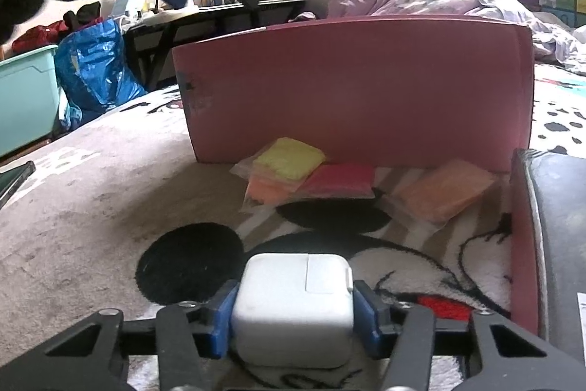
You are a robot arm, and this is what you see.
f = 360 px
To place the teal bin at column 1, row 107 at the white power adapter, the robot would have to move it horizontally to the right in the image.
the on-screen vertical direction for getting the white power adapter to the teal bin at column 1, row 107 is up
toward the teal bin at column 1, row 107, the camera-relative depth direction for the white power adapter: farther
